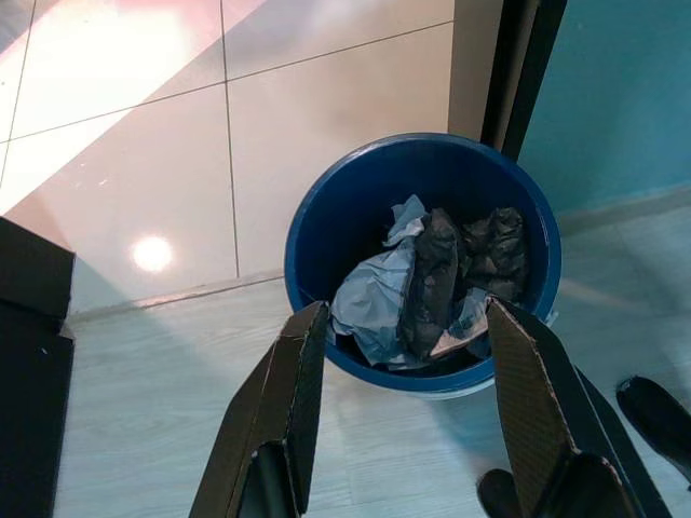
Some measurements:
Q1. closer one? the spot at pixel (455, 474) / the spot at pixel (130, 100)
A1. the spot at pixel (455, 474)

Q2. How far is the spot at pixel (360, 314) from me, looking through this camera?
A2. about 21.5 inches

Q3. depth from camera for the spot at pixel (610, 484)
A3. about 2.4 inches

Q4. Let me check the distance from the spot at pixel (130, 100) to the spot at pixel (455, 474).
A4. about 38.9 inches

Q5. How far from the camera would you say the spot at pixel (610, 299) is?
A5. about 26.0 inches

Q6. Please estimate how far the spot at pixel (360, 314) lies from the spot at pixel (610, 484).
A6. about 19.2 inches

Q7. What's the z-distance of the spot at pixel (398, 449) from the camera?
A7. about 25.2 inches

